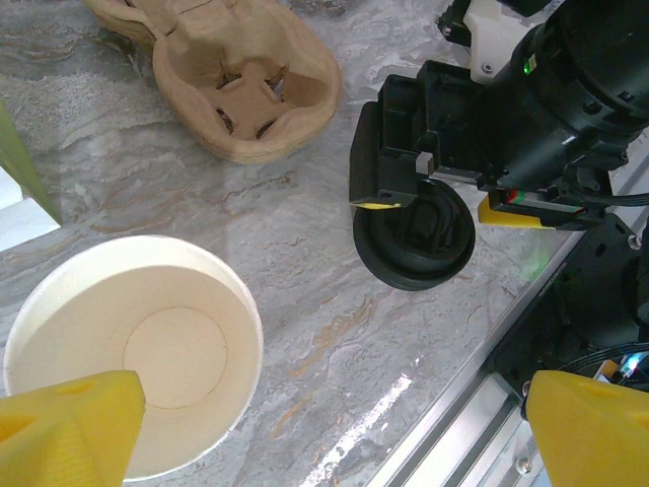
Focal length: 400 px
Estimate depth: the spot at (470, 252). Report lengths in mm. Answer: 295 mm
Verify: the lid at (390, 256) has smaller depth from the camera than the lidless paper cup at (122, 355). (Y/N) Answer: N
Which one is more distant from the lens: the spot at (394, 180) or the spot at (61, 466)? Answer: The spot at (394, 180)
